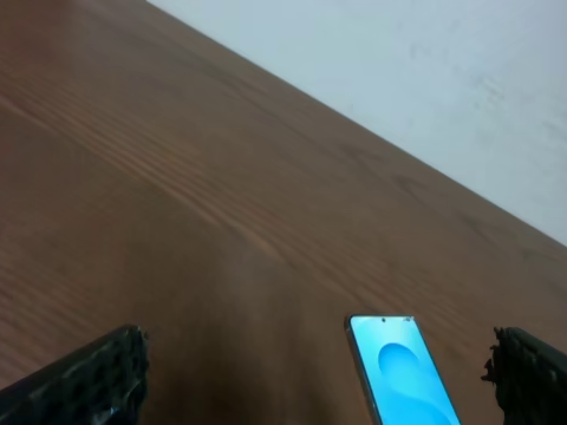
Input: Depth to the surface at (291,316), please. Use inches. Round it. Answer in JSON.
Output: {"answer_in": 11}
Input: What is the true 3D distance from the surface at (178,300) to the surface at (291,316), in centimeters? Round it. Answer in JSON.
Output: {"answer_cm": 8}
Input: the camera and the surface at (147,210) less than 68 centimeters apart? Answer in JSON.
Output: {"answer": true}
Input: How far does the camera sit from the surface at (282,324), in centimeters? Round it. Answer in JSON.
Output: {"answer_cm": 28}
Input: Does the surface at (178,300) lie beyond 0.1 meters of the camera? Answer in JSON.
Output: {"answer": true}
